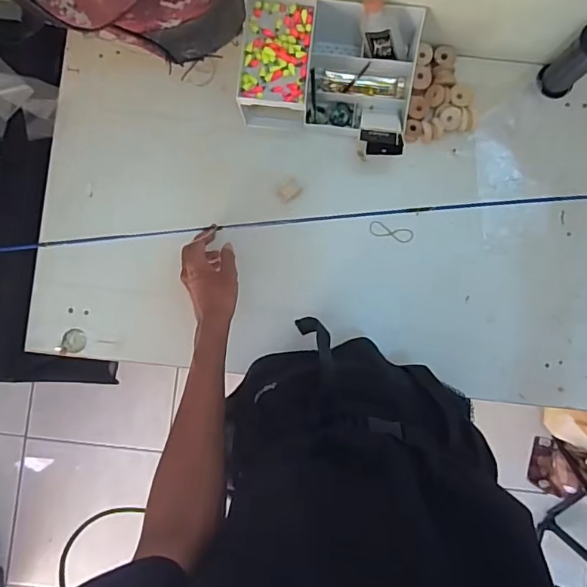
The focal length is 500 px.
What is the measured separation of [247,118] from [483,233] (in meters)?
0.377

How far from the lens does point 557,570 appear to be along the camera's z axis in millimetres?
1299

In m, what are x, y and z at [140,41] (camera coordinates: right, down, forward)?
(-0.174, -0.288, 0.563)

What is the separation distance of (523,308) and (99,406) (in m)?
1.228

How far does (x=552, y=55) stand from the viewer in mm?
669

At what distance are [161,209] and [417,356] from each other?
431mm

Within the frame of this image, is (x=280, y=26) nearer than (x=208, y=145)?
Yes

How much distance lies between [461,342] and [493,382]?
0.072 meters

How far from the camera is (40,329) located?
721mm

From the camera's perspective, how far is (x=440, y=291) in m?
0.718

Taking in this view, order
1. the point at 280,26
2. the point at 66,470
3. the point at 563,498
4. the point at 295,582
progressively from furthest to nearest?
1. the point at 66,470
2. the point at 563,498
3. the point at 280,26
4. the point at 295,582

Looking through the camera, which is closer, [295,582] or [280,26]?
[295,582]

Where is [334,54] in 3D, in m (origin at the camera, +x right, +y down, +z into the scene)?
(0.060, -0.352, 0.718)

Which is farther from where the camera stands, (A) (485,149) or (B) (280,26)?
(A) (485,149)

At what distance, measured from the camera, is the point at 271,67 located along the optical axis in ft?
2.091

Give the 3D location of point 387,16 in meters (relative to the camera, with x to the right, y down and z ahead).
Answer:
(0.121, -0.354, 0.623)

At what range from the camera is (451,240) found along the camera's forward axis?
0.712m

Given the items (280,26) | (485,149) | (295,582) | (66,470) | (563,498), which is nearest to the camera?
(295,582)

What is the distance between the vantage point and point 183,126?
71.8cm

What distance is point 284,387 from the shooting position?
0.508m

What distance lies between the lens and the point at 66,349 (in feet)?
2.365

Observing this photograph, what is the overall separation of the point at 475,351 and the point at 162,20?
58.1cm

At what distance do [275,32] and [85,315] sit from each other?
0.470 metres
